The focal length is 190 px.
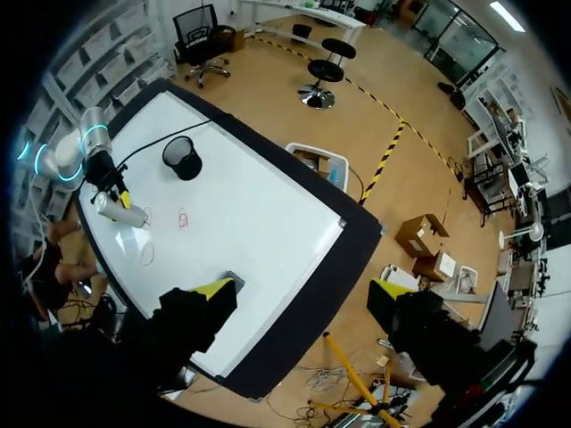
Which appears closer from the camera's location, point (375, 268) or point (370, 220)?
point (370, 220)

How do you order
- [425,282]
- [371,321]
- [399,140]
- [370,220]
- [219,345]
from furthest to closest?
[399,140] → [425,282] → [371,321] → [370,220] → [219,345]

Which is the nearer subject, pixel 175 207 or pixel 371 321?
pixel 175 207

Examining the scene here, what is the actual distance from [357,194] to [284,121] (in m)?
0.868

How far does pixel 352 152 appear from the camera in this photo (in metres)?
1.507

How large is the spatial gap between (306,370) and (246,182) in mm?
1342

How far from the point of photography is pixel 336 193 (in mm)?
520

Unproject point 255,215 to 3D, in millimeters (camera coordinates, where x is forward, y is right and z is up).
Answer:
(465, -108, -2)

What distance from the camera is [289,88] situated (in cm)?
157.5

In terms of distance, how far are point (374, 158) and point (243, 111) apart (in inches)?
48.92

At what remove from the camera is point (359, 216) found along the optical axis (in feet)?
1.694

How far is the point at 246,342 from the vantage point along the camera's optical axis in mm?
385

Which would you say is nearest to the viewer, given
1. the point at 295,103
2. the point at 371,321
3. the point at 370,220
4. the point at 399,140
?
the point at 370,220

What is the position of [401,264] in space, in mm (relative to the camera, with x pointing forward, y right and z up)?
(1343, 853, -412)

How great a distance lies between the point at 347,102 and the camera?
5.438 ft

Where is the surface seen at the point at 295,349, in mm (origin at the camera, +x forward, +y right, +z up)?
(401, -7, -357)

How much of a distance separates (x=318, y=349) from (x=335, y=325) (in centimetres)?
22.9

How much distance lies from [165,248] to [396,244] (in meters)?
1.519

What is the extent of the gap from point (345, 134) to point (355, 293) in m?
1.330

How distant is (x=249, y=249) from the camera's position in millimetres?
444

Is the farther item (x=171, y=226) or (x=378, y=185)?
(x=378, y=185)

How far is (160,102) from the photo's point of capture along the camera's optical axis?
49.2cm

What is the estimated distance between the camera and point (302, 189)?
1.649ft
